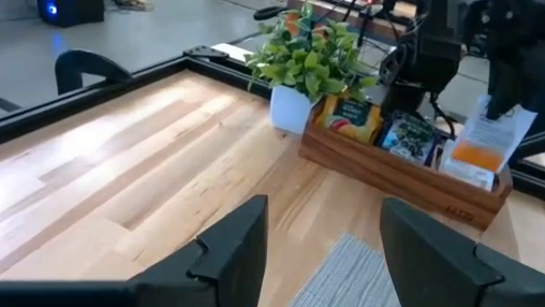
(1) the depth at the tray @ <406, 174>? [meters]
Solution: Estimated at 0.399 m.
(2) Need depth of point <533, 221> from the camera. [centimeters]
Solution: It's about 41.6 cm away.
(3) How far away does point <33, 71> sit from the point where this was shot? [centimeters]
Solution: It's about 238.7 cm away.
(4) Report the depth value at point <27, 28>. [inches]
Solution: That's 117.2 in.
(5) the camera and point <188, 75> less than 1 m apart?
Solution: yes
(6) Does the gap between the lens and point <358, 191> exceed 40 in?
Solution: no
